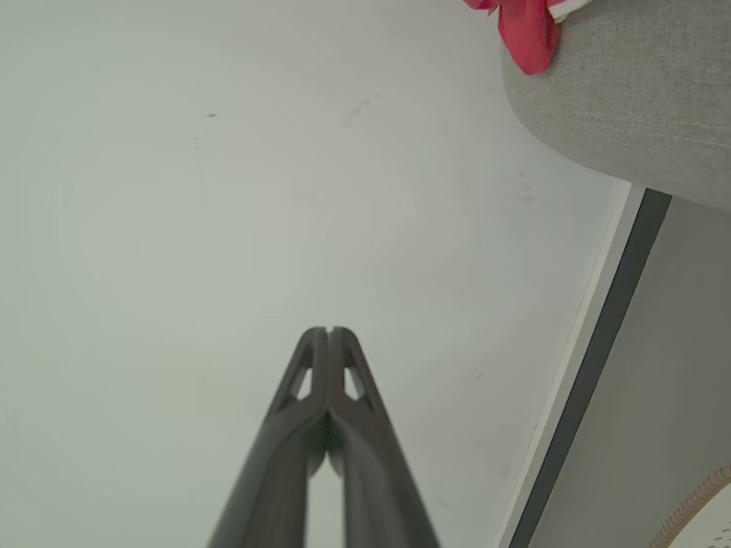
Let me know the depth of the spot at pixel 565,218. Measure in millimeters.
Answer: 626 millimeters
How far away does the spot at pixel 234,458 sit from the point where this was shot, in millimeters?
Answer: 690 millimeters
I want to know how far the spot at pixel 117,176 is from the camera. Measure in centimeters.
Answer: 51.9 centimeters
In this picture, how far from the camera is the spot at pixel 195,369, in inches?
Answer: 24.5 inches
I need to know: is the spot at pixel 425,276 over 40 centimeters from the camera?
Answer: yep
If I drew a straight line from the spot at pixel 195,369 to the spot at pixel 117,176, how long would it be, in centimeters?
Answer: 27.7 centimeters
